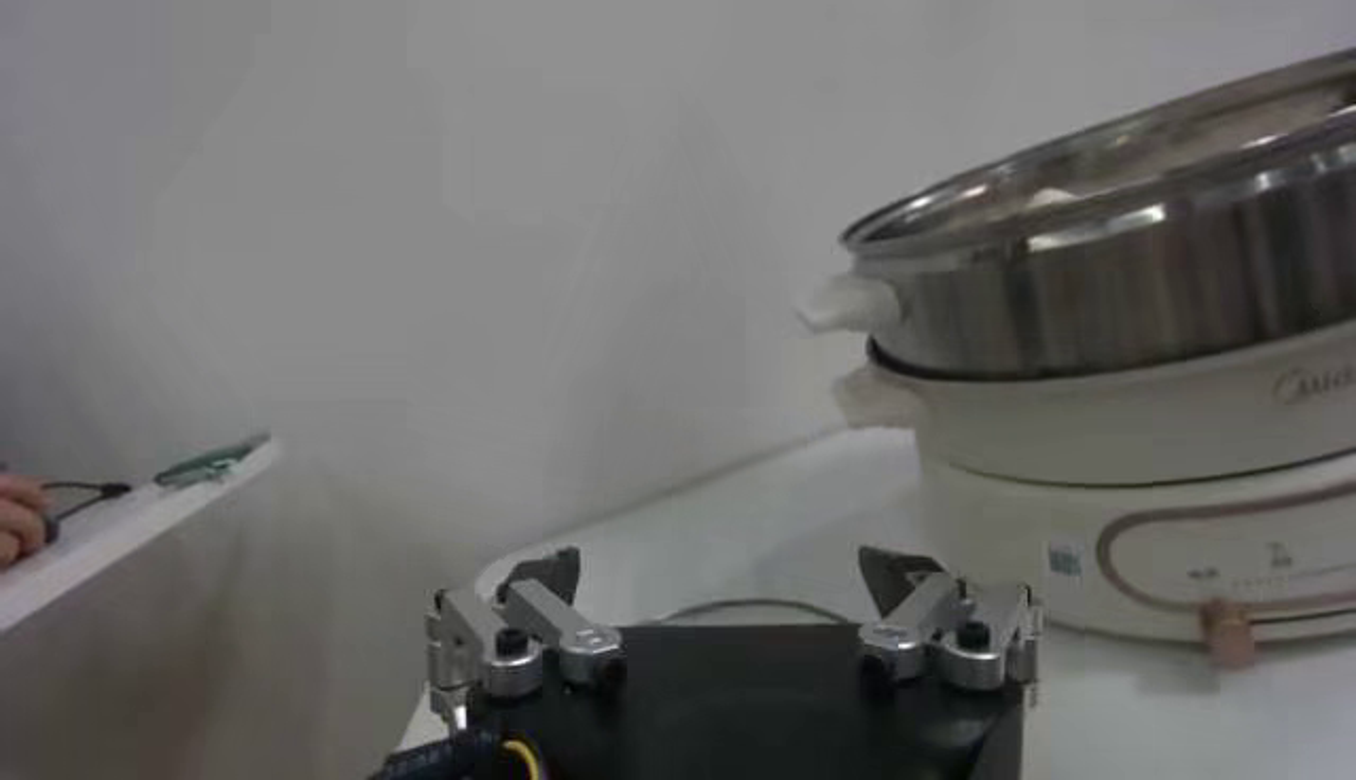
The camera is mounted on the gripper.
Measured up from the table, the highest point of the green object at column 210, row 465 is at 216 millimetres.
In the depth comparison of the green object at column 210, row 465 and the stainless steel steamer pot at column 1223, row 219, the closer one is the stainless steel steamer pot.
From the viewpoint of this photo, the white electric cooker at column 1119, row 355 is 278 millimetres away.
